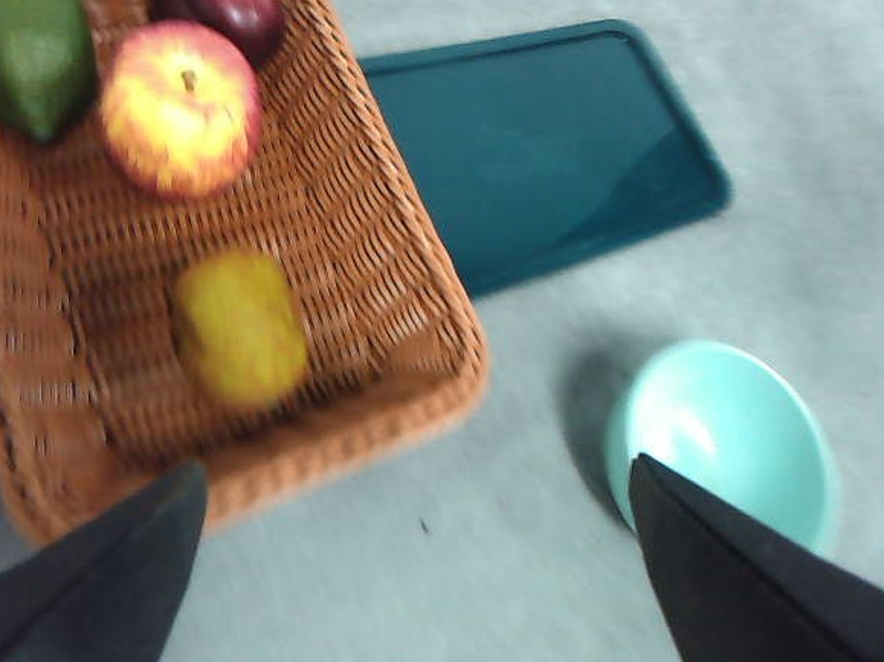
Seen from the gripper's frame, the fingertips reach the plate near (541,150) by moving 76 millimetres right, 12 millimetres up and 350 millimetres forward.
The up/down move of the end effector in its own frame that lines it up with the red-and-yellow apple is 49 millimetres up.
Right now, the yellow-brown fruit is 182 millimetres from the gripper tips.
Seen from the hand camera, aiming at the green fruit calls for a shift up.
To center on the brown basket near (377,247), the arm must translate left.
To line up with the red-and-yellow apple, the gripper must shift left.
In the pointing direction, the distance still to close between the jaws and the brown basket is 225 millimetres.
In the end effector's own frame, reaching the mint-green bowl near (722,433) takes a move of 175 millimetres right, 139 millimetres down and 252 millimetres forward.
